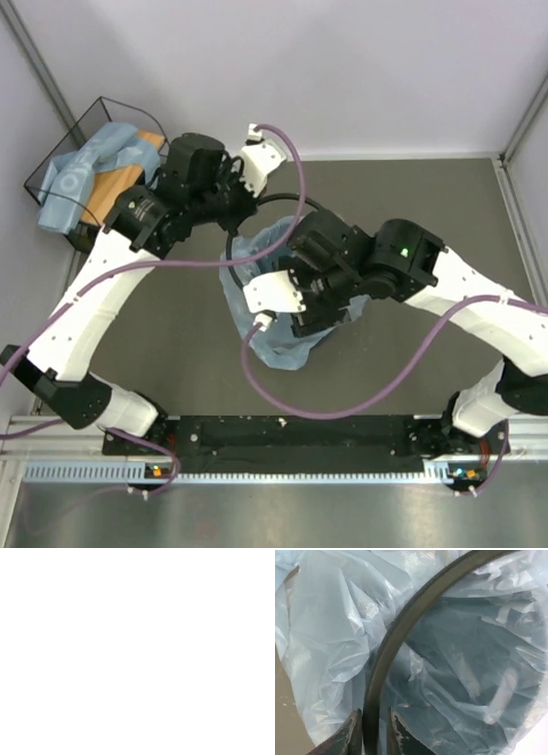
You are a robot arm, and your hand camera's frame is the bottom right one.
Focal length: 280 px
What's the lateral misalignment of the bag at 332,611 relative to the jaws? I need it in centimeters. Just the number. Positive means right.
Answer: -2.4
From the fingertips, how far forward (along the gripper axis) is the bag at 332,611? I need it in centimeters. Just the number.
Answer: 5.3
